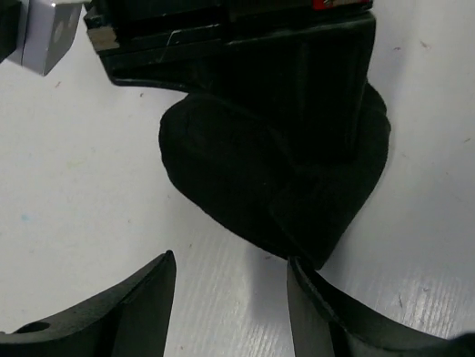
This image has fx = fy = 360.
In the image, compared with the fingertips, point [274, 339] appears lower.
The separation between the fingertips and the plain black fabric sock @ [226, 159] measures 8.0 cm.
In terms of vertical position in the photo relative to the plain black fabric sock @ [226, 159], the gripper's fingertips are further down.
